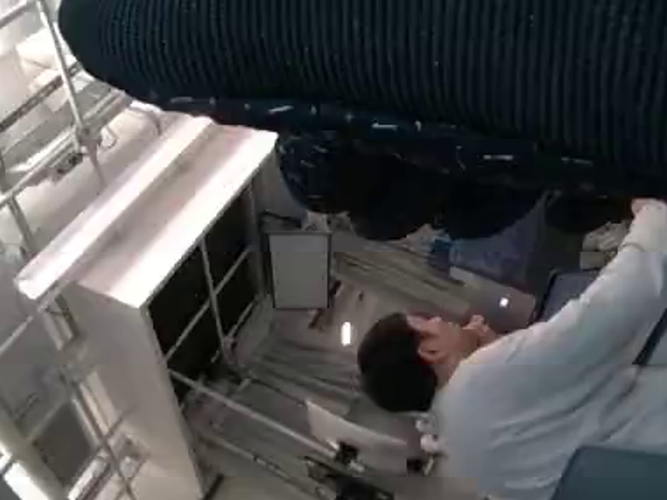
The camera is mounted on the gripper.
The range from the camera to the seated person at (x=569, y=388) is 1.24 m.
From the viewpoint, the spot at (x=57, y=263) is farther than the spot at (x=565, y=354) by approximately 1.70 m.
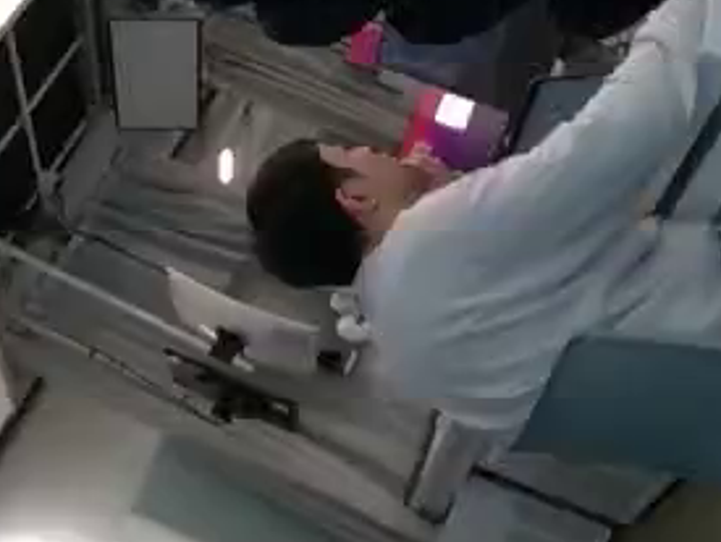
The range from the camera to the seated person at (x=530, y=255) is 1.32 m.
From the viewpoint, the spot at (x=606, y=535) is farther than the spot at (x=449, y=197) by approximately 2.68 m.
